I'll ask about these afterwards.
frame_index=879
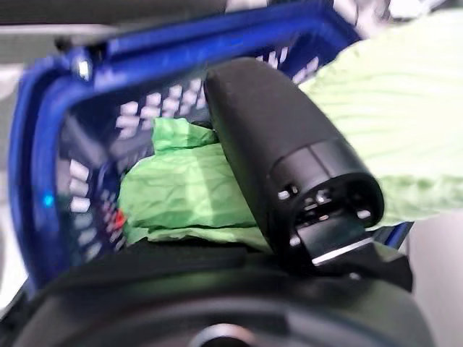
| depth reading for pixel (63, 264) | 5.6 inches |
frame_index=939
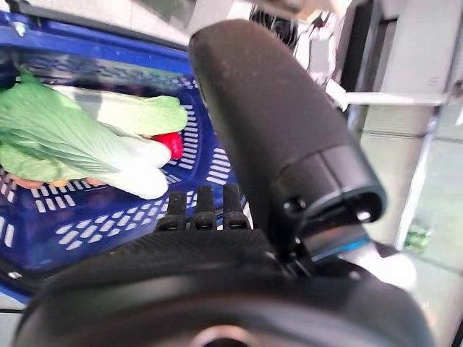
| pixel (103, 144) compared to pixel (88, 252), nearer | pixel (88, 252) |
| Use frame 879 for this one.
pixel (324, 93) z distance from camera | 4.0 inches |
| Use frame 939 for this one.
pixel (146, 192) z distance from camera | 16.2 inches |
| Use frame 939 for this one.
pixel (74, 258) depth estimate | 10.3 inches |
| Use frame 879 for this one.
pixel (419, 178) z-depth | 3.6 inches |
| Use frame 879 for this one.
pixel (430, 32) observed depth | 3.5 inches |
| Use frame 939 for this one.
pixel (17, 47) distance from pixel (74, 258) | 9.2 inches |
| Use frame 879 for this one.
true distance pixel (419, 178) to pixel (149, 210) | 4.6 inches |
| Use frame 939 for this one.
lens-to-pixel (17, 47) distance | 8.1 inches |
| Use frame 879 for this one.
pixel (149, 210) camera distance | 3.9 inches |
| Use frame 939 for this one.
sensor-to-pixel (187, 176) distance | 21.4 inches |
